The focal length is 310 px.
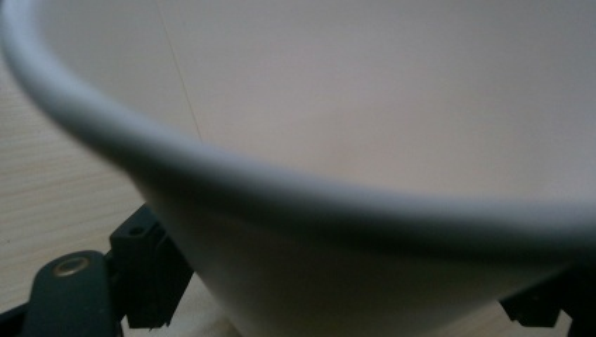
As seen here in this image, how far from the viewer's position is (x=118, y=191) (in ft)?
0.503

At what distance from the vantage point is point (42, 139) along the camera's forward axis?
0.581 ft

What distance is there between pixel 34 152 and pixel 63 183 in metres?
0.035

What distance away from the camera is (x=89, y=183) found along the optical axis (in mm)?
156

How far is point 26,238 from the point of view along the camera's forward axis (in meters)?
0.132

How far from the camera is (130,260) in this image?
6.3cm

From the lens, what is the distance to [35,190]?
15.0cm

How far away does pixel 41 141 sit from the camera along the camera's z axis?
0.578ft

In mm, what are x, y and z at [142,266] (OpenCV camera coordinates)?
(-32, 20, 63)

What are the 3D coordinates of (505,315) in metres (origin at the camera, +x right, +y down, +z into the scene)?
(0.079, 0.056, 0.116)

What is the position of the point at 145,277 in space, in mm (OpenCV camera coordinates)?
(-32, 23, 63)

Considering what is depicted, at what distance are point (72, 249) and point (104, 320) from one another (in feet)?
0.342

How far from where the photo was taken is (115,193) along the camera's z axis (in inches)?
6.01

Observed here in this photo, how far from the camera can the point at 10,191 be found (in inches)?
5.86
